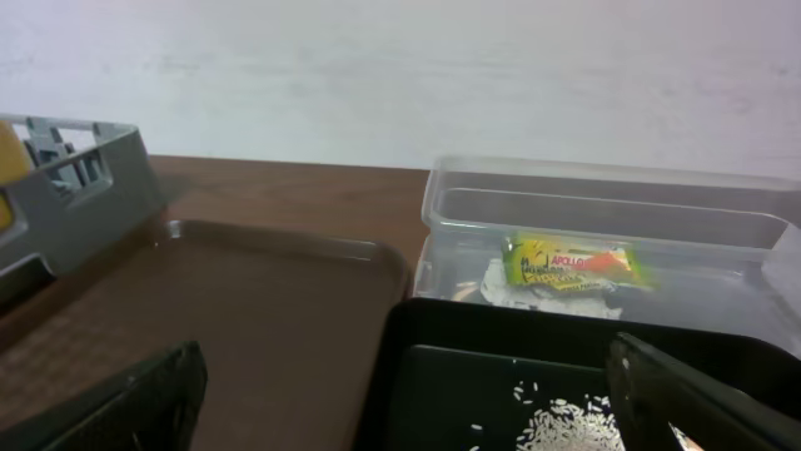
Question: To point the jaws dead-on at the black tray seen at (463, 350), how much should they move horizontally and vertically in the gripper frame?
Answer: 5.0 cm right, 14.7 cm down.

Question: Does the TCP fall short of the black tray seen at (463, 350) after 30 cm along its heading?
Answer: No.

